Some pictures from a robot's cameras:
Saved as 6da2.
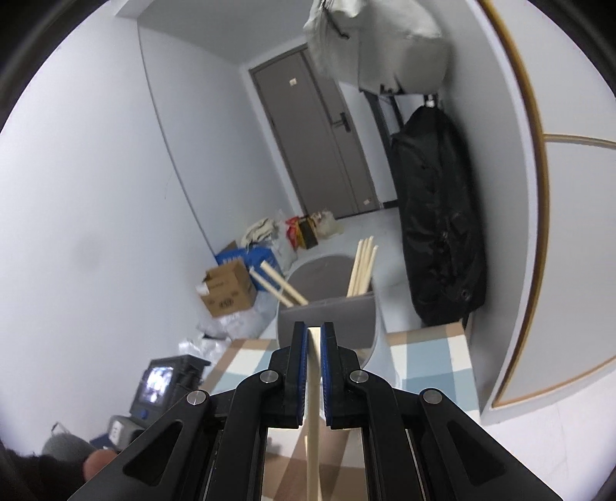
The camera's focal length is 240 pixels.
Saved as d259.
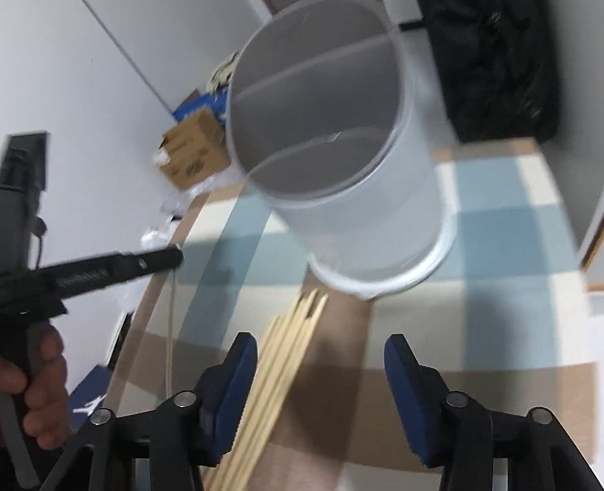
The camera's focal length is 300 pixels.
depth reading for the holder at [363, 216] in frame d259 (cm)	14.2
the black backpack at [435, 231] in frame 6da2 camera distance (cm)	35.3
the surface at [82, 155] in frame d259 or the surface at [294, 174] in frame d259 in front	surface at [294, 174] in frame d259
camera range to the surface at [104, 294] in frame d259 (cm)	89.9
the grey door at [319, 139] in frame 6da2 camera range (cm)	215.2
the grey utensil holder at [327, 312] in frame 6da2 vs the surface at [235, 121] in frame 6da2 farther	surface at [235, 121] in frame 6da2
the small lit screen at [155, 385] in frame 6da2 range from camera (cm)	17.0
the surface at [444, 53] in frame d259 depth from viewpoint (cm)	29.3
